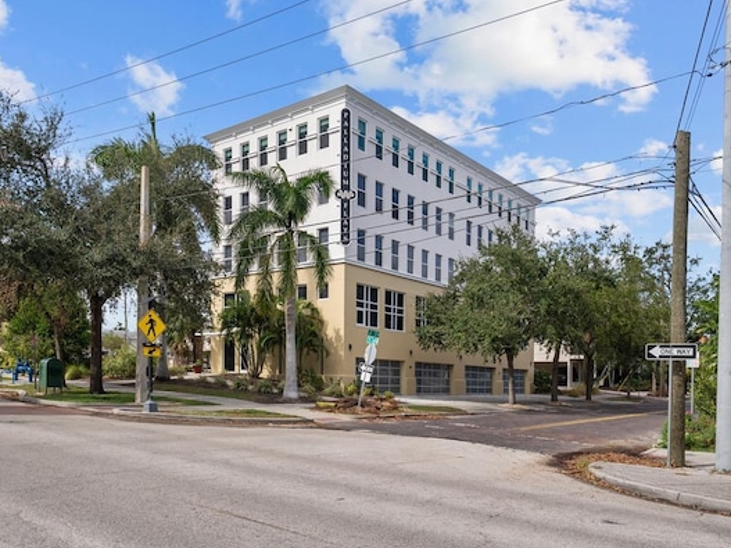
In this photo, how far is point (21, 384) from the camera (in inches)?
1299

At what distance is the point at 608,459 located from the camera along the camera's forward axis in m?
15.1

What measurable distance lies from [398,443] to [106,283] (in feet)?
44.1

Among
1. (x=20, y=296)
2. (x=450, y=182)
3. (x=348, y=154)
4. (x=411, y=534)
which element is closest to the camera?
(x=411, y=534)

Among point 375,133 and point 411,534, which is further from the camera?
point 375,133

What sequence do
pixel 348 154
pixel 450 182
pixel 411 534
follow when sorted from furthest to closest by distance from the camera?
1. pixel 450 182
2. pixel 348 154
3. pixel 411 534

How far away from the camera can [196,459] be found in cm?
1230

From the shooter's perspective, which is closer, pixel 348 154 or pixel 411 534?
pixel 411 534

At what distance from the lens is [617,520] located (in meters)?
8.75

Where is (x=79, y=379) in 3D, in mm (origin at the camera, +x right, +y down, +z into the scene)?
(-16293, 6009, 40130)

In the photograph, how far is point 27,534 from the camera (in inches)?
266

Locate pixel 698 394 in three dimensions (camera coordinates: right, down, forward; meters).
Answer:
(9.63, 3.49, 20.96)

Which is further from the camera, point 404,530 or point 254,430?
point 254,430

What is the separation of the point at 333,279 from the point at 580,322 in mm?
13589

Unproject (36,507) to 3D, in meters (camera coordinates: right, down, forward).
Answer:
(-3.71, 2.63, 7.95)

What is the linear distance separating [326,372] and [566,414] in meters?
13.0

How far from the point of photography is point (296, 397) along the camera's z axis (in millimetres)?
32296

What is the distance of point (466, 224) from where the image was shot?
171ft

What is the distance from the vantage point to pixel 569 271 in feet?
128

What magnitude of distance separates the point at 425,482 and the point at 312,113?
32603mm

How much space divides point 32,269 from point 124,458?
14559 millimetres

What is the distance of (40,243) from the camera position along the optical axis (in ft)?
78.5

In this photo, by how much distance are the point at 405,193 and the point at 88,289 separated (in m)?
22.9
